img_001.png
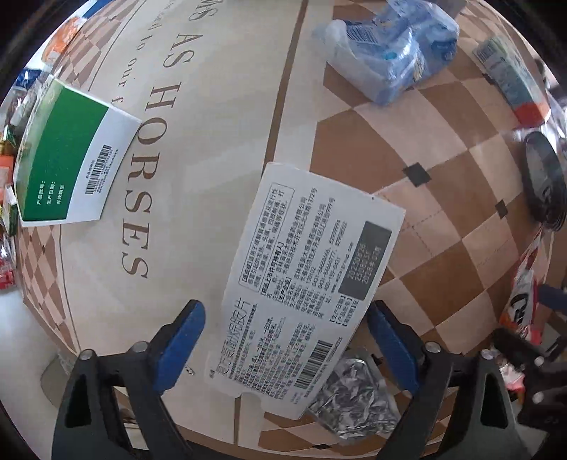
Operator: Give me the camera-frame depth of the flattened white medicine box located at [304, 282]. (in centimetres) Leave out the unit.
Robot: 8.6
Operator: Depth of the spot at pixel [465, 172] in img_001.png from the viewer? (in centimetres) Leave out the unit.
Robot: 7.2
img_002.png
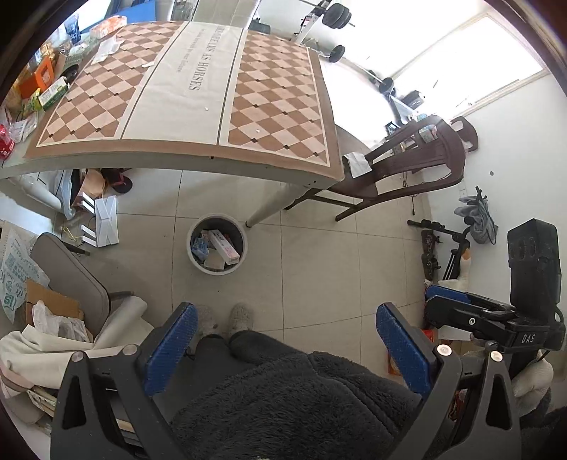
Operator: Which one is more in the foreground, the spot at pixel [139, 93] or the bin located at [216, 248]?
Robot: spot at pixel [139, 93]
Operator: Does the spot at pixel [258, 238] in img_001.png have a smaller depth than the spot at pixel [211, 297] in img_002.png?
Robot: yes
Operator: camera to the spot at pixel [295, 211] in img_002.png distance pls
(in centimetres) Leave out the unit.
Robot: 128.1
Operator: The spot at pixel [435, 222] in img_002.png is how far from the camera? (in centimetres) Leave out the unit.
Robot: 171.5
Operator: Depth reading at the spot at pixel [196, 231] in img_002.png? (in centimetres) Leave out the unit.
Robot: 81.5
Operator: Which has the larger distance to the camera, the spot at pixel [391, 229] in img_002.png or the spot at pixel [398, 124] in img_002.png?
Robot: spot at pixel [398, 124] in img_002.png
